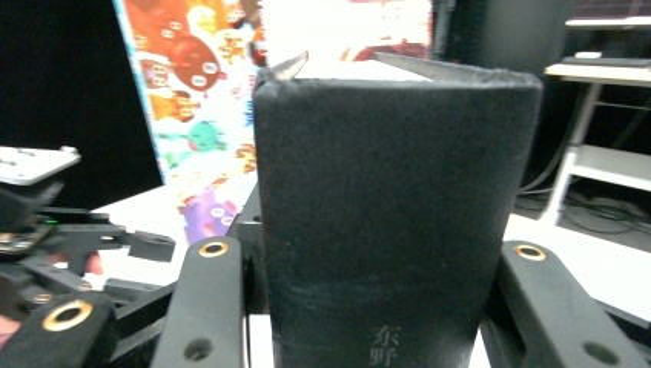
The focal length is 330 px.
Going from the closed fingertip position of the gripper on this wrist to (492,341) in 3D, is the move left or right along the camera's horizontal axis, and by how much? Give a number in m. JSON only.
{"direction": "right", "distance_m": 0.028}

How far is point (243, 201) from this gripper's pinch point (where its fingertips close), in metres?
0.260

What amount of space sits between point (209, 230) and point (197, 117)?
11.3cm

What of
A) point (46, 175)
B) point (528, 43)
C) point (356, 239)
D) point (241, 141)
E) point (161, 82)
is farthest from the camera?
point (528, 43)

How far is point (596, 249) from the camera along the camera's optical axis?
0.377m

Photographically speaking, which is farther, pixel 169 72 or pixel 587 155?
pixel 587 155

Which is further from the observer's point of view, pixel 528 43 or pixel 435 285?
pixel 528 43

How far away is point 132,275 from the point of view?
13.47 inches

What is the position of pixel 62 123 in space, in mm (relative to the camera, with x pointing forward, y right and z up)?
(996, -790, 182)

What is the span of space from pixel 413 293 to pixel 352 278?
12 millimetres

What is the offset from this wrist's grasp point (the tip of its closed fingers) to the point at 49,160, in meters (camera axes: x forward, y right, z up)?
(0.109, -0.193, 0.022)

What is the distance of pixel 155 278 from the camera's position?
338 millimetres

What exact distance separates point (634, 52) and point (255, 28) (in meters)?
1.806

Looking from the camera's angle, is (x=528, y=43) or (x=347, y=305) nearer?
(x=347, y=305)

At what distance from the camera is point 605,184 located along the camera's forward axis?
183.5 centimetres

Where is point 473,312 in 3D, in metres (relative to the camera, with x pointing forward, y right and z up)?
(0.066, 0.029, -0.025)

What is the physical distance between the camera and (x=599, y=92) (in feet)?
4.871

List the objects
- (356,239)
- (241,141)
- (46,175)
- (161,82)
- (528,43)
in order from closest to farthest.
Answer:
(356,239) → (46,175) → (161,82) → (241,141) → (528,43)

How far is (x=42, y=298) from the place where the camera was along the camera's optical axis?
17.7 centimetres

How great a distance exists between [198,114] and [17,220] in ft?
0.489

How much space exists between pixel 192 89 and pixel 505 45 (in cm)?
172.2

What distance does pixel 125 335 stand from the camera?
0.065 m

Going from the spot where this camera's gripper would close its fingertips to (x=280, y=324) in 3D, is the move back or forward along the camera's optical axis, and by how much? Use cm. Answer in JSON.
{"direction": "back", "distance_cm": 4.6}

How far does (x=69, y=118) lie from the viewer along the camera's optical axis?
1.008m

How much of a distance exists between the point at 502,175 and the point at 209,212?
31.3 cm

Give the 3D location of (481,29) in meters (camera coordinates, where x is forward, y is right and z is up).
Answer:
(1.709, 0.808, 0.795)

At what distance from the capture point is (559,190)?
1.592m
